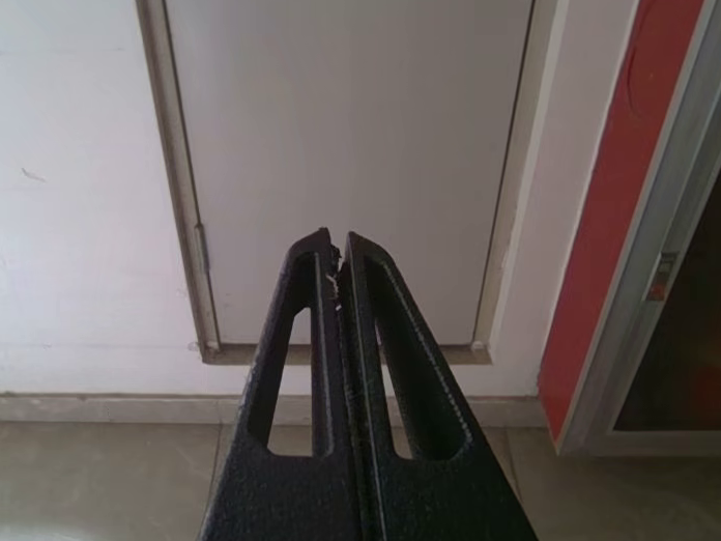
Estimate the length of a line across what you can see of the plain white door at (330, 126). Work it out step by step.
True size: about 49.4 cm
Endpoints: (185, 126), (510, 126)
Apparent size = 510 - 185 = 325 px
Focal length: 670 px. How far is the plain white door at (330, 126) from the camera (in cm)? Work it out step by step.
Distance from the camera = focal length * true size / apparent size = 670 * 49.4 / 325 = 101.8 cm
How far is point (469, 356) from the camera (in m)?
1.291
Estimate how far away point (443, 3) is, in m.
0.907
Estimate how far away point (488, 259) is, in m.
1.168
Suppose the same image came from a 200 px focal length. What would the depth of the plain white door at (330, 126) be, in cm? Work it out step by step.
Distance from the camera = focal length * true size / apparent size = 200 * 49.4 / 325 = 30.4 cm
